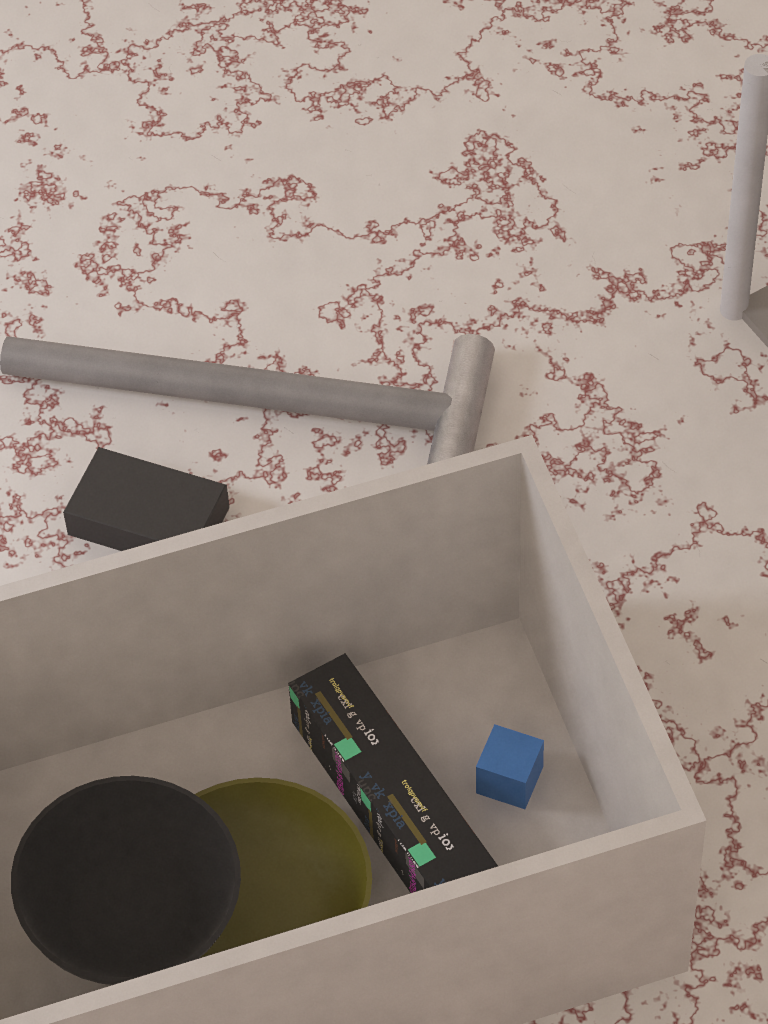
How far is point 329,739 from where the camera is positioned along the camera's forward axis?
1650 mm

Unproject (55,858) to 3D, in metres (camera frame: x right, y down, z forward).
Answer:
(-0.181, 0.191, 1.599)

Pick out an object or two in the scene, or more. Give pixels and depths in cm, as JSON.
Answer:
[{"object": "box", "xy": [384, 778], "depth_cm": 163.4}]

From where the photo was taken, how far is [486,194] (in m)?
1.95

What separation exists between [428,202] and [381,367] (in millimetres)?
144

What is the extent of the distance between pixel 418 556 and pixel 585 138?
0.44 m

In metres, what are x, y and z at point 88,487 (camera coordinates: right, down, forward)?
(-0.182, -0.015, 1.786)

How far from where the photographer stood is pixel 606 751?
5.291 ft

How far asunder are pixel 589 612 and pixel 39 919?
1.121 ft

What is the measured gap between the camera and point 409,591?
1686 mm

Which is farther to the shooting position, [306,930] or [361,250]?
[361,250]

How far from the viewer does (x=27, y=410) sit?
1855mm

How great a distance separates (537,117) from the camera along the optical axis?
1989 mm

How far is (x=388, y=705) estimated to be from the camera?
5.626 ft

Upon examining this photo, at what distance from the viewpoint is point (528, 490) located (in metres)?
1.62

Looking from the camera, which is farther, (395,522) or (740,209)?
(740,209)

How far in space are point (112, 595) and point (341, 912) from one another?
220 millimetres

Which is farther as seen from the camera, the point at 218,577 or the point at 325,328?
the point at 325,328
